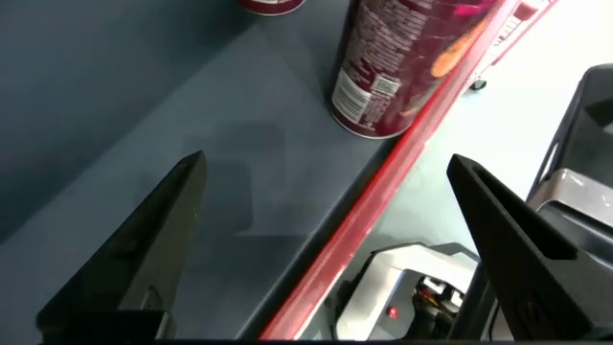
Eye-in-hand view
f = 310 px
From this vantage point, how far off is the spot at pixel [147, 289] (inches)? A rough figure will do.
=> The camera is 3 in from the spot at pixel [147, 289].
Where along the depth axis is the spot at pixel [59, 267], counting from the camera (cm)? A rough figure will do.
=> The depth is 18 cm.
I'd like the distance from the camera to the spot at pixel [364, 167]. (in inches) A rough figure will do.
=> It's 8 in away.
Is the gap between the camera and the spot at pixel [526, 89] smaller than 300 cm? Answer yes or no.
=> yes
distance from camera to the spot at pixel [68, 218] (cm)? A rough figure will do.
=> That's 19 cm.
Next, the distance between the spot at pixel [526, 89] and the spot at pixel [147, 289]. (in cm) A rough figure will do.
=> roughly 172 cm
